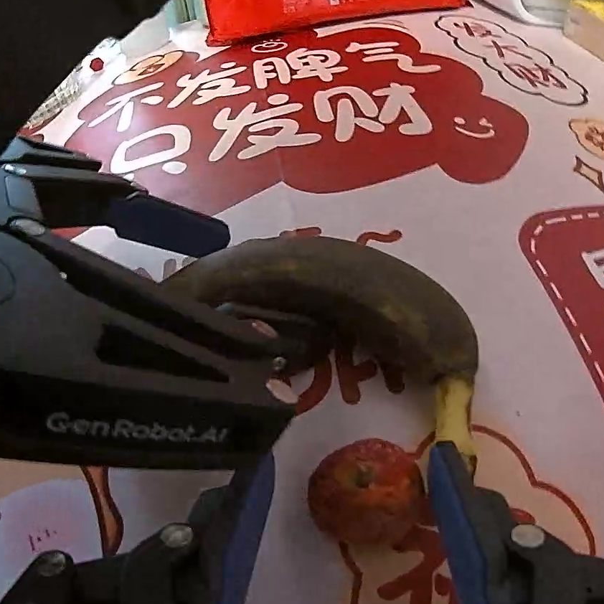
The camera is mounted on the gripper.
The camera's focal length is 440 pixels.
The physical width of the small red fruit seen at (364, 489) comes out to 31 millimetres.
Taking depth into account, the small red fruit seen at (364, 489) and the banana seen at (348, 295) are 61 millimetres apart.
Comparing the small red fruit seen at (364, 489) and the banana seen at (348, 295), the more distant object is the banana.
